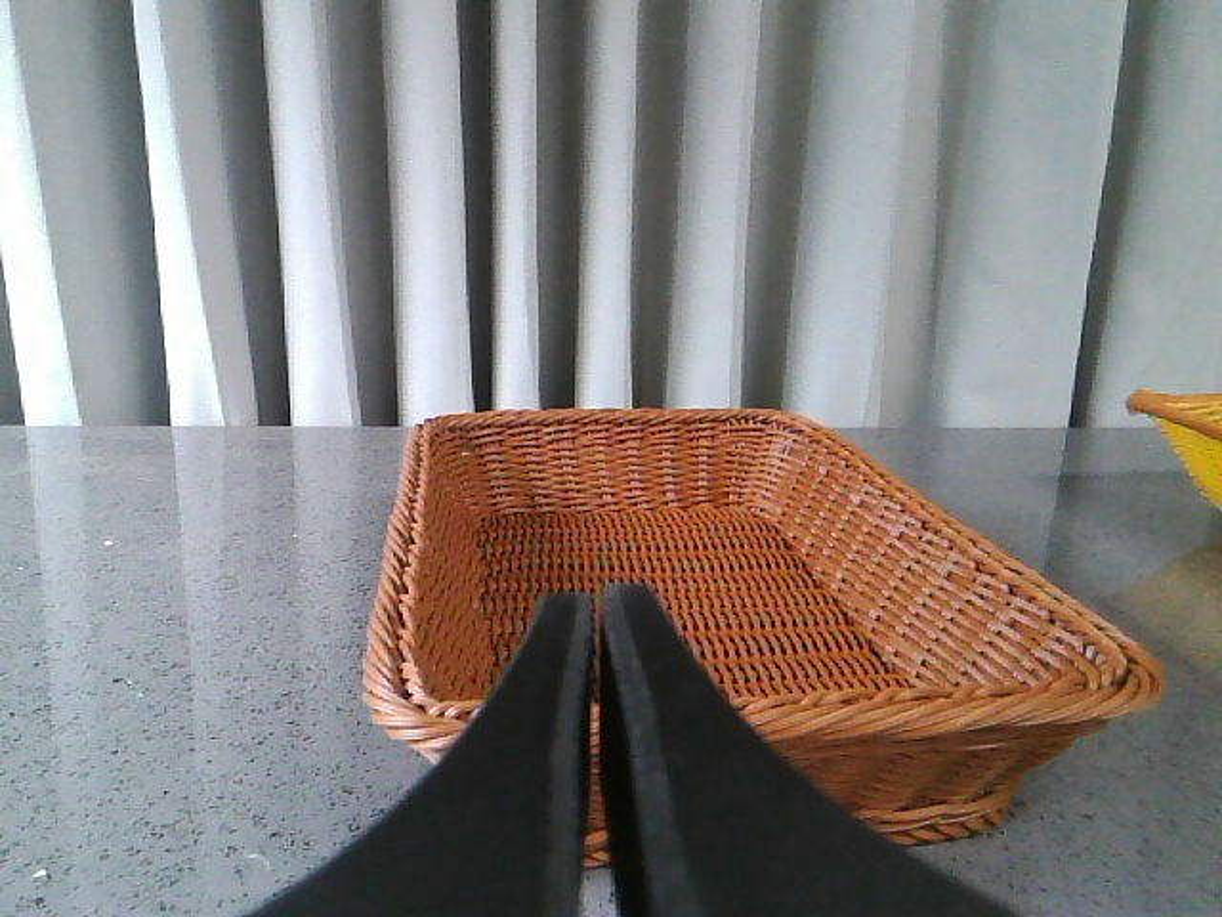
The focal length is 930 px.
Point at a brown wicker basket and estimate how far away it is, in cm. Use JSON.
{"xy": [909, 663], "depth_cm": 38.2}
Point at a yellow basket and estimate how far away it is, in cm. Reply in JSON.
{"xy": [1190, 419], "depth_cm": 56.9}
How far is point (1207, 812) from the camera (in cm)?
32.3
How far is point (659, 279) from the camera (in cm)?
77.9
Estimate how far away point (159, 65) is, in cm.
67.4
